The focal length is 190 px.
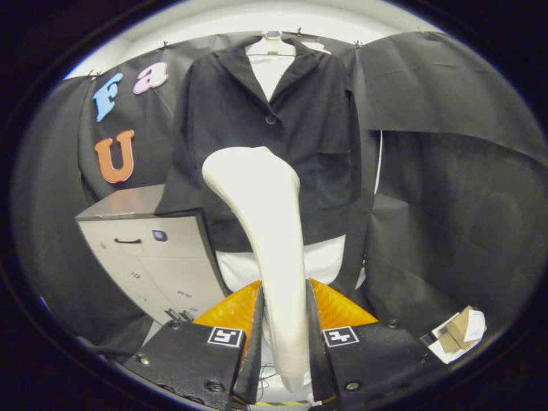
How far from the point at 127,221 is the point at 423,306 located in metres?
1.105

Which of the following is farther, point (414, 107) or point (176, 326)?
point (414, 107)

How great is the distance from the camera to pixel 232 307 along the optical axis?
97 millimetres

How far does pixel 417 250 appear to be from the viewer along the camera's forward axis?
0.600 m

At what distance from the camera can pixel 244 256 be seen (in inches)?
16.35

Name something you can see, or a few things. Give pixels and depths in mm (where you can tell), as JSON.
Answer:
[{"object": "single button", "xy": [271, 119], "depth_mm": 335}, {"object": "dark jacket", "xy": [237, 114], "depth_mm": 329}, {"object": "pale hanger", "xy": [271, 48]}, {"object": "pale grey cabinet", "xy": [151, 257], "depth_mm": 430}, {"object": "white garment steamer", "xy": [260, 228]}]

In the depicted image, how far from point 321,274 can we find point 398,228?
525 mm

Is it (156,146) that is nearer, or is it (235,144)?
(235,144)

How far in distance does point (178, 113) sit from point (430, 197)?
88.9 cm

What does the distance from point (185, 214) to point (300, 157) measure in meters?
0.284

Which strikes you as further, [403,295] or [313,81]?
[403,295]

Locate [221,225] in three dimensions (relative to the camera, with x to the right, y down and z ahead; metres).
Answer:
(-0.113, 0.049, 0.392)

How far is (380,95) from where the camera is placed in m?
0.659

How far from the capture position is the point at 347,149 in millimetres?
383

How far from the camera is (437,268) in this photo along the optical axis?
46.8 centimetres

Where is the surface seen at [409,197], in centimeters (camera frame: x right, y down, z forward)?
(59.0, -4.6, 66.8)

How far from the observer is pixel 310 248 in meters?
0.451

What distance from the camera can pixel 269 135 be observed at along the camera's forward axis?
0.347 m
